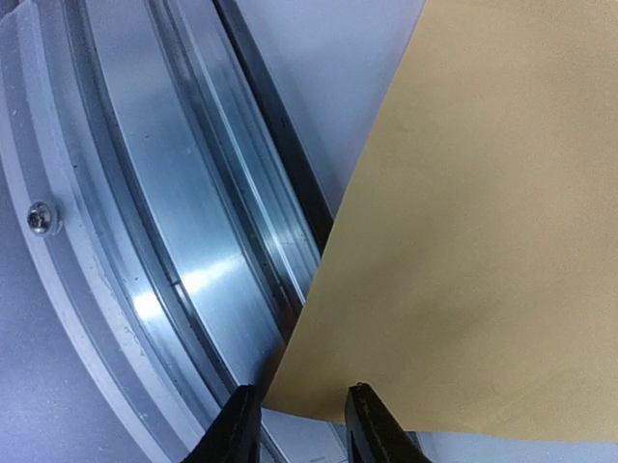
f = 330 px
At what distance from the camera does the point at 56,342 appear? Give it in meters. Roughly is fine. Roughly 0.09 m.
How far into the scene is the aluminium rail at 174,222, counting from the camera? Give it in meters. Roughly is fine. Roughly 0.09 m.
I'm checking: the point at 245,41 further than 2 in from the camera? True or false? True.
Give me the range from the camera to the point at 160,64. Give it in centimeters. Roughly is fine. Roughly 9 cm.
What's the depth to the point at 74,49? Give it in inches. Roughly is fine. Roughly 3 in.
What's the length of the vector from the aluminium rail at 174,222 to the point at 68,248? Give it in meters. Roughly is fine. Roughly 0.04 m.
